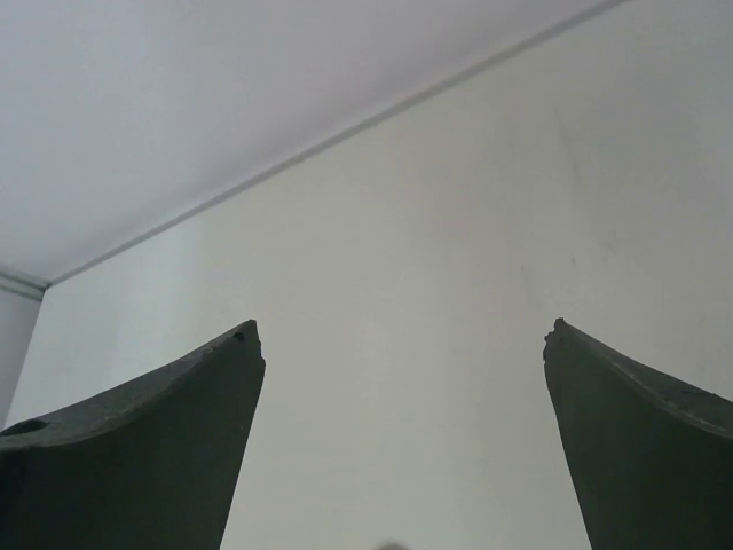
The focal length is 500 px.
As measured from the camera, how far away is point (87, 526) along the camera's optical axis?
70mm

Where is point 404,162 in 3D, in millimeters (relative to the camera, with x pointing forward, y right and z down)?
(550, 44, -126)

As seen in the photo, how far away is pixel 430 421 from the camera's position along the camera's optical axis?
0.409 meters

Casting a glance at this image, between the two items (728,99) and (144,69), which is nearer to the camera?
(728,99)

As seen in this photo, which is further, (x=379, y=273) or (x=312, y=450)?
(x=379, y=273)

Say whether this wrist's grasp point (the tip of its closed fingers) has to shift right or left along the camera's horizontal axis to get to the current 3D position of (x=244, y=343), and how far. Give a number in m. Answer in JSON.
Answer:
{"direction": "left", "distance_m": 0.043}

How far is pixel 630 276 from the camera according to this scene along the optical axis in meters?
0.363

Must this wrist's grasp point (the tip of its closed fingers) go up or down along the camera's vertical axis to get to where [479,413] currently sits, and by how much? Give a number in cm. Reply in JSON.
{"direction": "down", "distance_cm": 9.3}

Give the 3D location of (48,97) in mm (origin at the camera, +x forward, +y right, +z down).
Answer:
(597, -364, -204)

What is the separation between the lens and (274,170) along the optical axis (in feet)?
2.228

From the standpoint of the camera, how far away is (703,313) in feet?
1.067

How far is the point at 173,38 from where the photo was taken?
1.755ft

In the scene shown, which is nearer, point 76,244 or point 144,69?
point 144,69

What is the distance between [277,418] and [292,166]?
0.329 metres

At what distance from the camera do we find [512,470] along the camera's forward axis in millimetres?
356

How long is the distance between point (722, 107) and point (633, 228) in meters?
0.126

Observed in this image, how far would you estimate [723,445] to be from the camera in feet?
0.204

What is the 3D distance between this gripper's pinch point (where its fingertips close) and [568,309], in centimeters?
27.5

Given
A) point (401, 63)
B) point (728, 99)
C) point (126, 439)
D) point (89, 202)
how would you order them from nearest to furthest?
point (126, 439)
point (728, 99)
point (401, 63)
point (89, 202)

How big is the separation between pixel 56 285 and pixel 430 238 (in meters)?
0.722

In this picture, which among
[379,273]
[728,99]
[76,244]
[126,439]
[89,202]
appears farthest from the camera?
[76,244]

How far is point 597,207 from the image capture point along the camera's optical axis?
40.1 cm

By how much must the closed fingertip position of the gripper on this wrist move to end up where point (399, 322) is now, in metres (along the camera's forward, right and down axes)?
(0.317, 0.020, 0.028)

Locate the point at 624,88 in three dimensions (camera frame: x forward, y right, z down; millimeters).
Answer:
(433, 238, -172)

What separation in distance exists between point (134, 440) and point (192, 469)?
0.025 metres

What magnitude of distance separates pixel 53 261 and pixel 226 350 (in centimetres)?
90.8

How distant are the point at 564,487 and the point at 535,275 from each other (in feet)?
0.545
